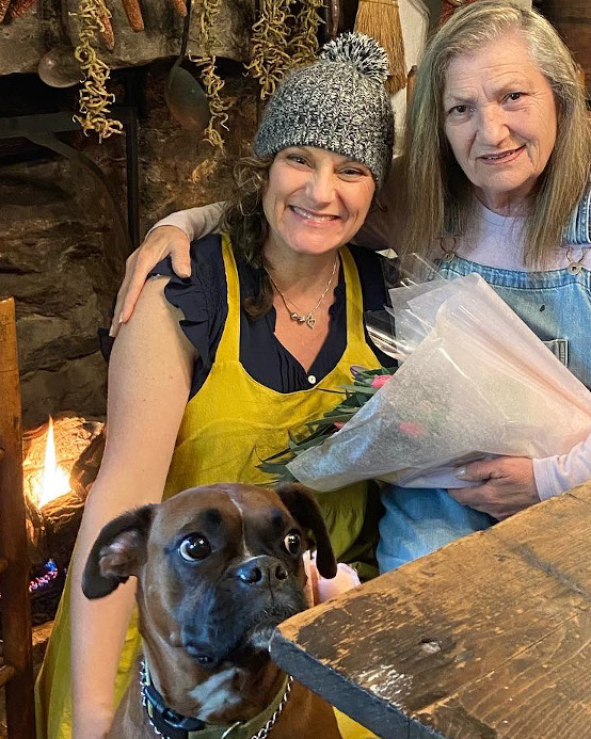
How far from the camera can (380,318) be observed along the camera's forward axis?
5.28ft

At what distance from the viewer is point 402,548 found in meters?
1.56

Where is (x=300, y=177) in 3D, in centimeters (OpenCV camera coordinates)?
(1, -27, 150)

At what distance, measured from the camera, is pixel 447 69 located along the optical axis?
1.59 metres

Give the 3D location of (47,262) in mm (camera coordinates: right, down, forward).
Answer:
(-582, -253, 2541)

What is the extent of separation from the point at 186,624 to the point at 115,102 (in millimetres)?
1678

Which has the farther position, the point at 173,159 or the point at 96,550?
the point at 173,159

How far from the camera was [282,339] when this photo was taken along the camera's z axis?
159cm

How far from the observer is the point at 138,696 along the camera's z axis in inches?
47.5

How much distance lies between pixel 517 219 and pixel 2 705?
1417mm

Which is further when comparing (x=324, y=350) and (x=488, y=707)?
(x=324, y=350)

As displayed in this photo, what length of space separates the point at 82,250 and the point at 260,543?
5.27 feet

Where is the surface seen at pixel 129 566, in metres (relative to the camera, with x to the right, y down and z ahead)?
(-0.18, 0.21, 1.20)

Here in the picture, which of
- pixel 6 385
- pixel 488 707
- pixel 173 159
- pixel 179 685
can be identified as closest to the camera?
pixel 488 707

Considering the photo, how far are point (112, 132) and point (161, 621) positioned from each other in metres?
1.38

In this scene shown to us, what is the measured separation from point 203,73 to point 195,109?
0.44 ft

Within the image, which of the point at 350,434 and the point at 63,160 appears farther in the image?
the point at 63,160

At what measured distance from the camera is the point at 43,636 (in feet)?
8.11

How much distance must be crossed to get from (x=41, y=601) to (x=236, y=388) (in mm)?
1215

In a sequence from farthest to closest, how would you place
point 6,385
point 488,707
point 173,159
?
point 173,159
point 6,385
point 488,707

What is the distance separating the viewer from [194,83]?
2.47 metres

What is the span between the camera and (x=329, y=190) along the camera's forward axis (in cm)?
149

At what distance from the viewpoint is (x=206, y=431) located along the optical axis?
1545mm
